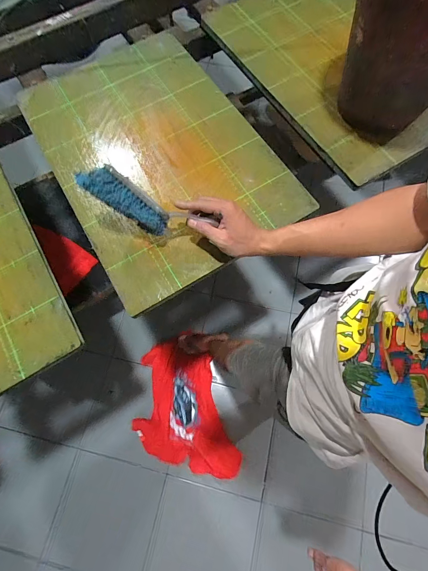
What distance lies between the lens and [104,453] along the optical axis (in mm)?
1273

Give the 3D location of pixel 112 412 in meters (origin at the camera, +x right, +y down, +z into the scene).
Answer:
(-0.468, 0.586, 1.327)

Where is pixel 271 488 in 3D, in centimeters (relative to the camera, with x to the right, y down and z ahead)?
(23.6, 83.7, 118.6)

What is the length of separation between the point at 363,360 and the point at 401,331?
7.4 cm

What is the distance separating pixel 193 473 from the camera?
121.4cm

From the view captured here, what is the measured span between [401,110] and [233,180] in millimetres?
372

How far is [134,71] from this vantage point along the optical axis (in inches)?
26.03

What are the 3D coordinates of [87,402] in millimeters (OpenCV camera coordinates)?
(-581, 535, 1318)

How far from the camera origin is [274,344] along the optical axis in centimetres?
140.7

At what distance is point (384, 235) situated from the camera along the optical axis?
1.252 feet

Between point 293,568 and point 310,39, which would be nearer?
point 310,39

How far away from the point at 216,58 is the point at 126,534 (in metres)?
1.784

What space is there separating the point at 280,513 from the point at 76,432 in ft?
3.054

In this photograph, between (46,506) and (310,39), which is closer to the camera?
(310,39)

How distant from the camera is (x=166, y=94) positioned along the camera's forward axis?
63.5 centimetres

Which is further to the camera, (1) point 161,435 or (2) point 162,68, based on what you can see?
(1) point 161,435

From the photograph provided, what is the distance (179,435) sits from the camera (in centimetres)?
122.4

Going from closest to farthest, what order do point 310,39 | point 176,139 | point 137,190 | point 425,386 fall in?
point 425,386
point 137,190
point 176,139
point 310,39

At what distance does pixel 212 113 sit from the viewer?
2.013 feet

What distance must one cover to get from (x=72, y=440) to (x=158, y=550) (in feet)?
1.909

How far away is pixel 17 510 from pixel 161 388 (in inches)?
29.91

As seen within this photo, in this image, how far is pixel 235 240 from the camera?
1.484 ft

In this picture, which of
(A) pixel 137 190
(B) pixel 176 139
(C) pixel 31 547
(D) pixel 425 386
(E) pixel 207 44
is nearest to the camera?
(D) pixel 425 386
